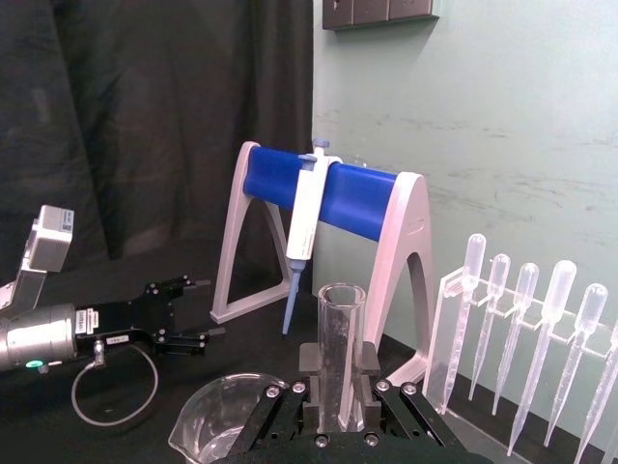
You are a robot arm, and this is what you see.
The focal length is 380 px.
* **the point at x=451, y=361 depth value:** 38.2 cm.
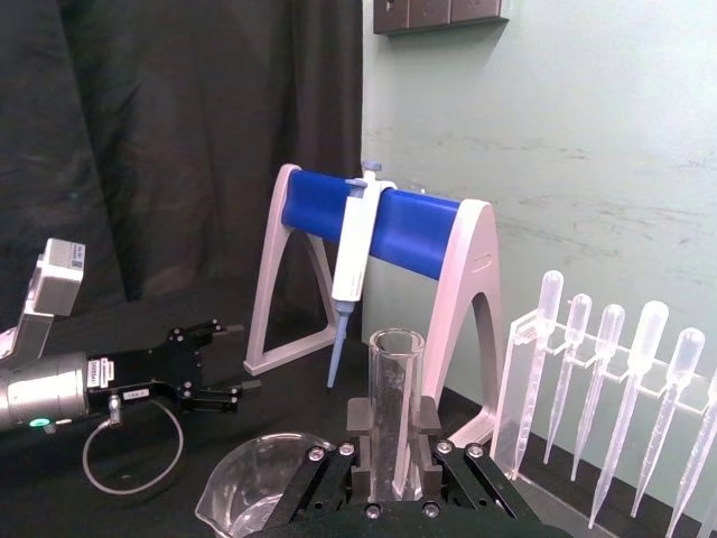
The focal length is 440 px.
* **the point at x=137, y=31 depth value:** 68.3 cm.
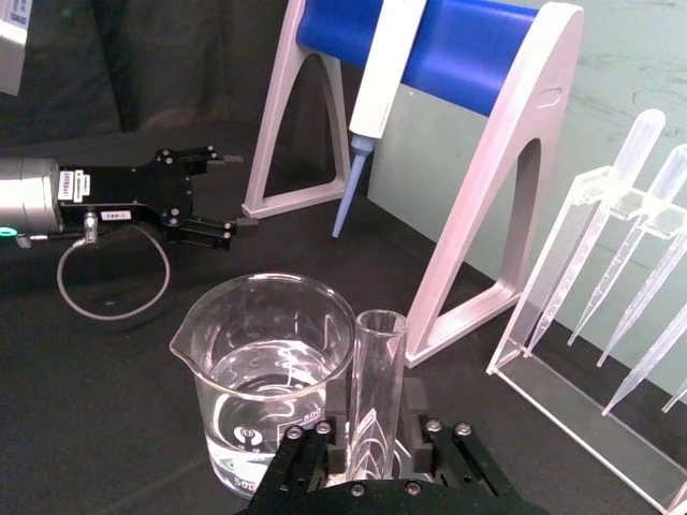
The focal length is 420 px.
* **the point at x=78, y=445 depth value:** 29.0 cm.
